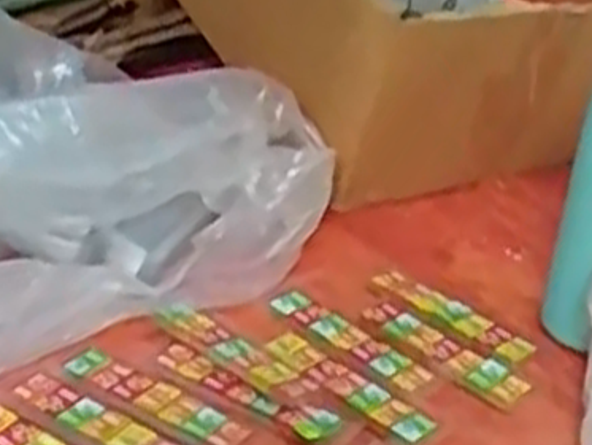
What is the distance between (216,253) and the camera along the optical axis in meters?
0.791

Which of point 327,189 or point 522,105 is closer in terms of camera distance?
point 327,189

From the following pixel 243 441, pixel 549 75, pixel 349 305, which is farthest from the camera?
pixel 549 75

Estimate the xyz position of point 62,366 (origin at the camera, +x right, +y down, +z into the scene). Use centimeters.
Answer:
(-13.6, 8.3, 68.4)

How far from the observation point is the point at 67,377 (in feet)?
2.217

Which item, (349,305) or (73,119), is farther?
(349,305)

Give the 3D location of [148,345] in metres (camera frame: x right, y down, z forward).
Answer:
(-0.089, 0.074, 0.708)

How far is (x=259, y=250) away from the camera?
80.2cm

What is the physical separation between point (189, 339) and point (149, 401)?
0.061 metres

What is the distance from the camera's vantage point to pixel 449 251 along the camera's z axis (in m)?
0.859

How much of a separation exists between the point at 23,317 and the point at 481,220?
386mm

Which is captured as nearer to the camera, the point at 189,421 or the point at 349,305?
the point at 189,421

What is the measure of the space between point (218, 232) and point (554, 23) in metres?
0.292

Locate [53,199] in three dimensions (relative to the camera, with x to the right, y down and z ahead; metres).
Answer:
(-0.141, -0.013, 0.692)

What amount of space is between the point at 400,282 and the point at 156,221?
6.75 inches

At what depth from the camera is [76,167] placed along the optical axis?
678mm

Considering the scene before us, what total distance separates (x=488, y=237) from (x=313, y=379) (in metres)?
0.252

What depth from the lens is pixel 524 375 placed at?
723mm

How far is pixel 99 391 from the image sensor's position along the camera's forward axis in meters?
0.661

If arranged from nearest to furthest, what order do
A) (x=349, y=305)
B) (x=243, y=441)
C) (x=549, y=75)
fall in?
1. (x=243, y=441)
2. (x=349, y=305)
3. (x=549, y=75)

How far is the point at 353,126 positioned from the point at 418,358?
0.692ft

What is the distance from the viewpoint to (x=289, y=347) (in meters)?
0.716

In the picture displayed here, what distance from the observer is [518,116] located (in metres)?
0.923
